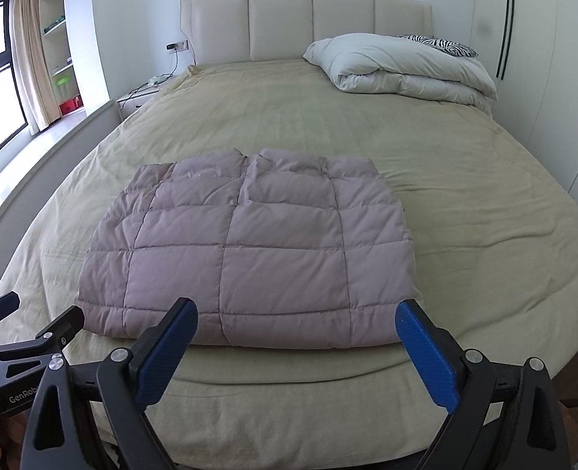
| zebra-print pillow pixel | (438, 44) |
